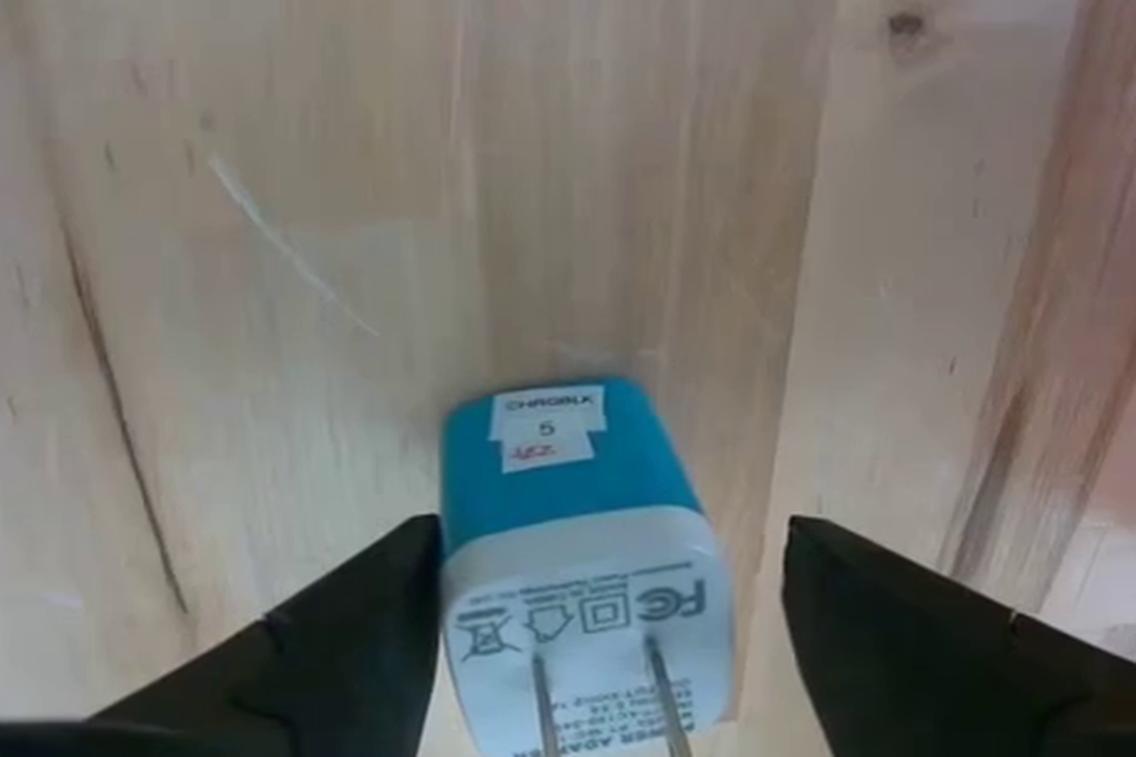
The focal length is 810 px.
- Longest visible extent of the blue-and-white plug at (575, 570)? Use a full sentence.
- At its longest, the blue-and-white plug at (575, 570) measures roughly 4.9 centimetres.
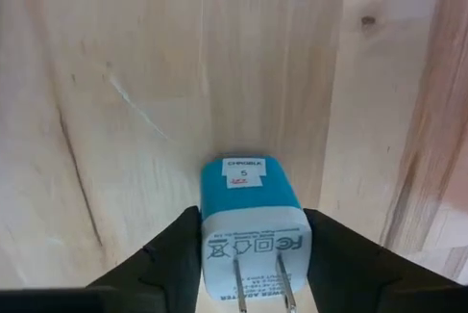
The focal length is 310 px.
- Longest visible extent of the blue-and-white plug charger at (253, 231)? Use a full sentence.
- At its longest, the blue-and-white plug charger at (253, 231) measures roughly 4.8 centimetres.
